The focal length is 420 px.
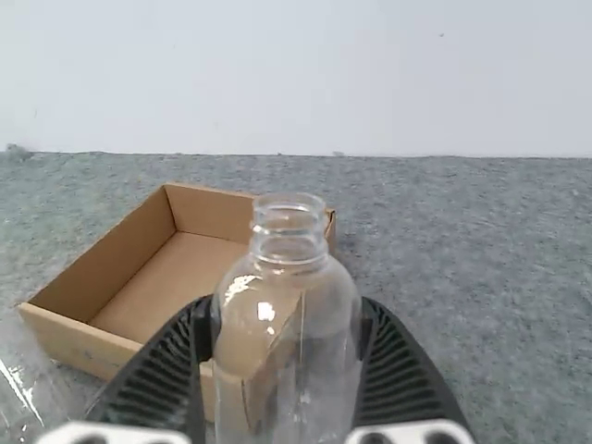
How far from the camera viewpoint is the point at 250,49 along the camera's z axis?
19.40 inches

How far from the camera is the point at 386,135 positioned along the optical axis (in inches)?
21.06

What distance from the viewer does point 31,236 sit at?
0.475 metres

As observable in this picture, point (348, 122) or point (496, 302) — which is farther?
point (348, 122)

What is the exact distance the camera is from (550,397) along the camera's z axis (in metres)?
0.267

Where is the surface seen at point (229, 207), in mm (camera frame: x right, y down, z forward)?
(-68, -14, 380)

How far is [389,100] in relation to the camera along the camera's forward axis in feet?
1.649

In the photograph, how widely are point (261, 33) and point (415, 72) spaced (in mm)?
182

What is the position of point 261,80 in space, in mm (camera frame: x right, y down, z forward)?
(-54, -176, 517)

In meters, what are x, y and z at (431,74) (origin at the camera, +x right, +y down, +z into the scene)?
(0.144, -0.168, 0.474)

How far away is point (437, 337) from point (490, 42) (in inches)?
12.51

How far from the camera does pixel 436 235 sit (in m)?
0.414

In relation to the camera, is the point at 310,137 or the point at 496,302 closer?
the point at 496,302

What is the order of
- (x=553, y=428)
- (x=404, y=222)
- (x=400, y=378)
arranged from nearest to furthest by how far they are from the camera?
(x=400, y=378) < (x=553, y=428) < (x=404, y=222)

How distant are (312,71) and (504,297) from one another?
0.327m

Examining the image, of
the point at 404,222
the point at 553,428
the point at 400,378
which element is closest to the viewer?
the point at 400,378

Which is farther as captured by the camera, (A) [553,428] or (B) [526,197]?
(B) [526,197]

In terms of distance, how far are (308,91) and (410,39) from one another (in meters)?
0.131

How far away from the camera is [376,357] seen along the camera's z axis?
0.100 meters

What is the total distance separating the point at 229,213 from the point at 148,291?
0.318ft

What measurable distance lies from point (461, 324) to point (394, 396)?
26.2 centimetres

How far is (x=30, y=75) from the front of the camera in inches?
21.92

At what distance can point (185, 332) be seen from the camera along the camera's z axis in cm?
10.5
